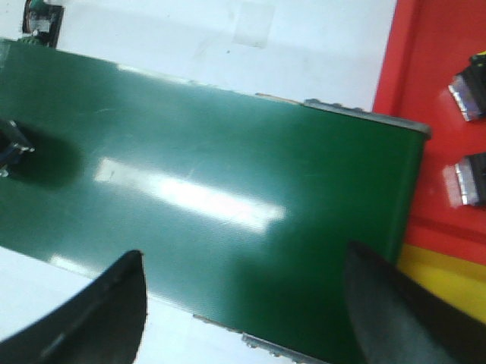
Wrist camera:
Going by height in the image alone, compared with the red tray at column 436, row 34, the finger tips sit lower.
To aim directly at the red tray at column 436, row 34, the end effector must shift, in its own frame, up.
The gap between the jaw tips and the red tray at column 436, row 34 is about 286mm.
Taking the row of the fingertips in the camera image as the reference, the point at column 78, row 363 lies below it.
